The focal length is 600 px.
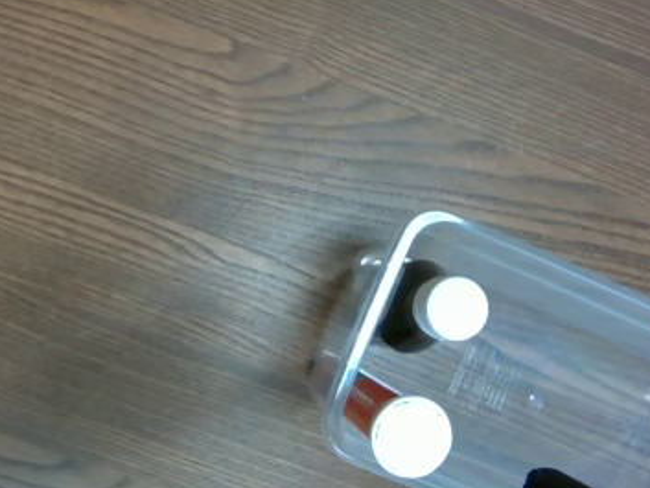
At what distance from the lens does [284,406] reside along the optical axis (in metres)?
0.379

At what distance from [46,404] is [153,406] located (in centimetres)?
6.6

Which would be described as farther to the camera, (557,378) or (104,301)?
(557,378)

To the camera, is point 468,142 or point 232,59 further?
point 468,142

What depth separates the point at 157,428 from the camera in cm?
35.9

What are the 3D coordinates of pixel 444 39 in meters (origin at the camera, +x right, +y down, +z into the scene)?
(0.077, -0.134, 0.419)

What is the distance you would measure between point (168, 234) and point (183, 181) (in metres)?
0.035

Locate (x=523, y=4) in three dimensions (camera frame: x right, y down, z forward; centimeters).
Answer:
(13.0, -16.0, 43.4)

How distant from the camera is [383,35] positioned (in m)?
0.409

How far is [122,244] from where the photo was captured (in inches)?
14.20

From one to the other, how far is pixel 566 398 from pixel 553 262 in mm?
92

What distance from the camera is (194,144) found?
375mm

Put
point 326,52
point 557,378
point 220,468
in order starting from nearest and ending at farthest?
point 220,468, point 326,52, point 557,378

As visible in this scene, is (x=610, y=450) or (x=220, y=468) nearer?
(x=220, y=468)

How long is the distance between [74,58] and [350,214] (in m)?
0.201

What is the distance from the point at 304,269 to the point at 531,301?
15.6 centimetres

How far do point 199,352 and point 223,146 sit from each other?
132mm

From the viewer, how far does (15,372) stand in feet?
1.116

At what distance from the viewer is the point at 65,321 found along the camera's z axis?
0.349 metres

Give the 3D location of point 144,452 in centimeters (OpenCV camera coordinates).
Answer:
(-11.3, 13.1, 35.7)

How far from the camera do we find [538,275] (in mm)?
427

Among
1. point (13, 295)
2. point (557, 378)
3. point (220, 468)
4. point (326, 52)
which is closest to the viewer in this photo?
point (13, 295)

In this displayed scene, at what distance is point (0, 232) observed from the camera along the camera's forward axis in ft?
1.126
